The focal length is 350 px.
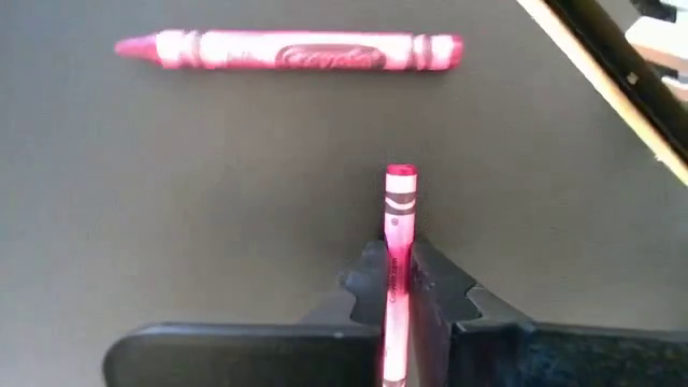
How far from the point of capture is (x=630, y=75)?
9.9 cm

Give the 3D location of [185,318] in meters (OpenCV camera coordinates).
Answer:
(-0.053, 0.040, 0.114)

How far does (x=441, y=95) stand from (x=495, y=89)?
16 millimetres

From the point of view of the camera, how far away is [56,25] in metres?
0.096

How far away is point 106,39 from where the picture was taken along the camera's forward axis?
9.7 centimetres

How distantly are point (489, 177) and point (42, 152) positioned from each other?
135 millimetres

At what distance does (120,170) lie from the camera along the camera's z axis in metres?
0.105

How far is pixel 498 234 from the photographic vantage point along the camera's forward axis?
0.108 metres

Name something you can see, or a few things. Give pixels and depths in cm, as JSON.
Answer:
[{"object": "pink crayon", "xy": [397, 270], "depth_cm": 8.3}]

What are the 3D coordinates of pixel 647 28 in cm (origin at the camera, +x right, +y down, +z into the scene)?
(8.4, -4.7, 9.6)

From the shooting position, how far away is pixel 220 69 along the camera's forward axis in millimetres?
99

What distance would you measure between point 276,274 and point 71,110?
0.255 feet

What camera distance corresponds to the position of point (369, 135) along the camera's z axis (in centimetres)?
10.2

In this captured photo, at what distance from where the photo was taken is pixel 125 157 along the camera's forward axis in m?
0.104

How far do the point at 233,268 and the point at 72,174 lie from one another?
0.056m
